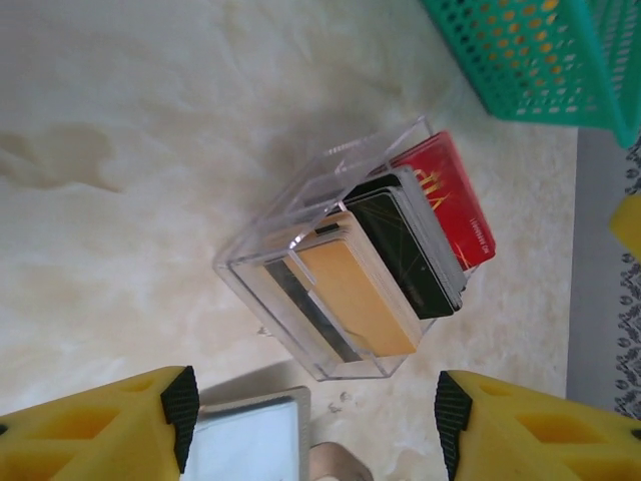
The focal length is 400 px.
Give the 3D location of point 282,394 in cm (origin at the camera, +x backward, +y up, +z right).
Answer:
(-21.1, -8.1, -1.7)

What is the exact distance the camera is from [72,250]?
15.9 centimetres

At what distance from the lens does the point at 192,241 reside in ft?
0.628

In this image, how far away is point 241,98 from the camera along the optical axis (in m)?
0.205

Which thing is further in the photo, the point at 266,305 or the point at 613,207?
the point at 613,207

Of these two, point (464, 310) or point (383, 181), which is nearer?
point (383, 181)

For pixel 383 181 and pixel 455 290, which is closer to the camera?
pixel 383 181

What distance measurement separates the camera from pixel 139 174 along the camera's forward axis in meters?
0.174

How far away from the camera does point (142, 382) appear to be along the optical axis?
0.266 ft

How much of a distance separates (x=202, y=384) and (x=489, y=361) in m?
0.302

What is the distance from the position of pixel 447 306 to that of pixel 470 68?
0.224m

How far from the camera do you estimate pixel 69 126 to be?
0.157 meters

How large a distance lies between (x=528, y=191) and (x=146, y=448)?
0.461 metres

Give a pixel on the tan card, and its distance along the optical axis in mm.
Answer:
(358, 293), 194 mm

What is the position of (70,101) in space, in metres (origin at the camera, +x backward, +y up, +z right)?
(-0.157, 0.057, -0.098)

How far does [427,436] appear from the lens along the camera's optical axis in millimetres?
324

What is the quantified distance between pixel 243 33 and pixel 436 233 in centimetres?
14.4

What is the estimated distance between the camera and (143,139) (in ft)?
0.575
